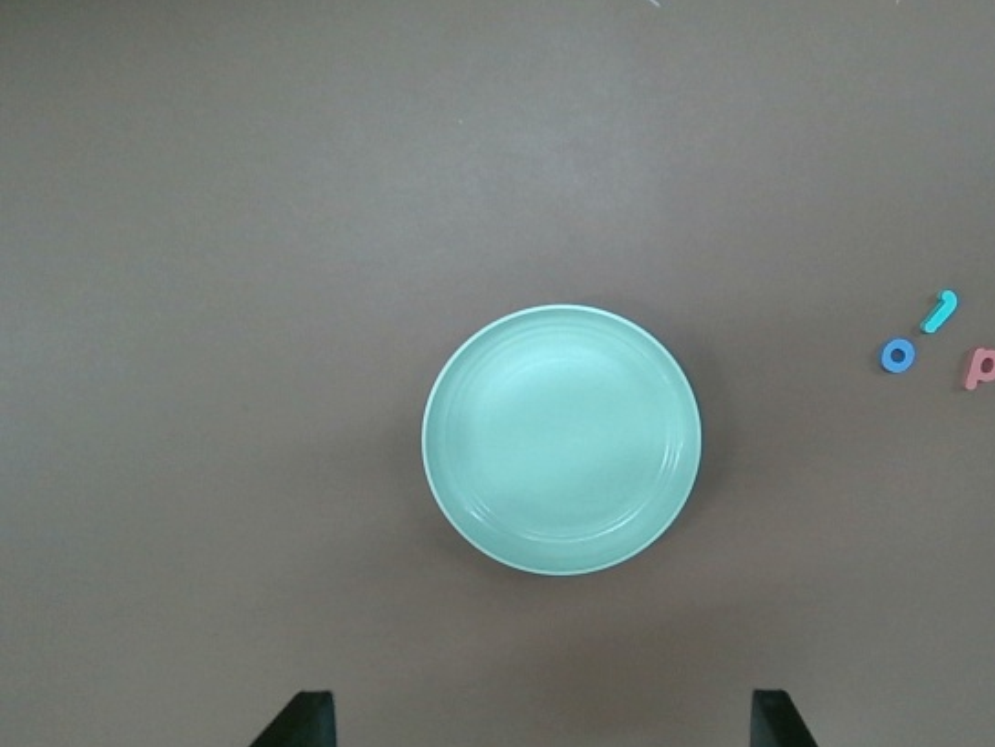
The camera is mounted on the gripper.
Distance from the fingertips to the green plate @ x=561, y=426: 36.4 centimetres.
